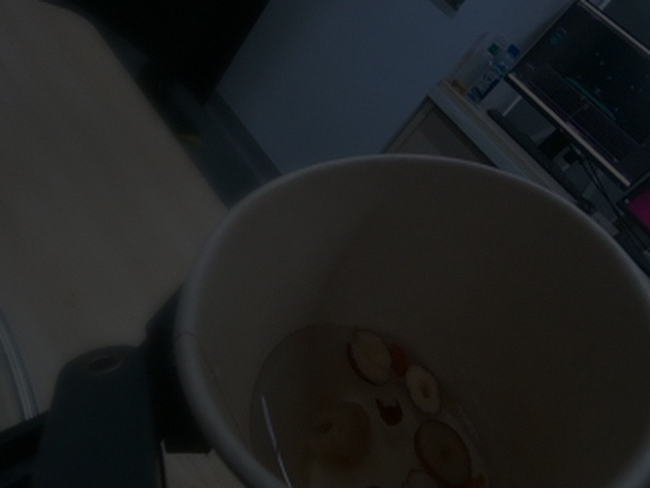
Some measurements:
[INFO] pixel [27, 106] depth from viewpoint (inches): 16
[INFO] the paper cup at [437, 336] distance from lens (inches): 5
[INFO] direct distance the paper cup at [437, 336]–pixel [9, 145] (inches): 15
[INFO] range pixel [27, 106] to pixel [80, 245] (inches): 6
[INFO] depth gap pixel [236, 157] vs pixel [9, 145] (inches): 55
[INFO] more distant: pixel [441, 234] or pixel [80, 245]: pixel [80, 245]
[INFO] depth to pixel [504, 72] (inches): 56
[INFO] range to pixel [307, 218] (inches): 4
